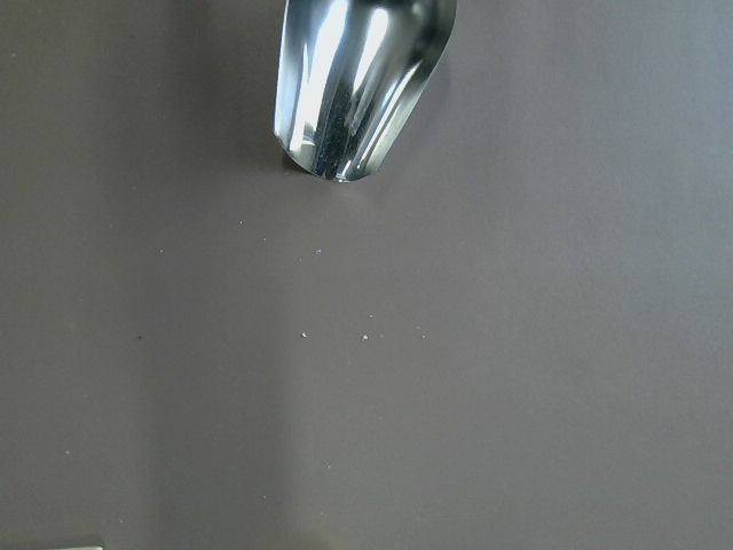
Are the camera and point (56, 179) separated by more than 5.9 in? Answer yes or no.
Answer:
yes
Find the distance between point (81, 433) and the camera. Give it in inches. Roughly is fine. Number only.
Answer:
14
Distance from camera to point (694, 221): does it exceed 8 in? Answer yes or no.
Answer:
yes
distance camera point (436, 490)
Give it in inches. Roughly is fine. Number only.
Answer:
14
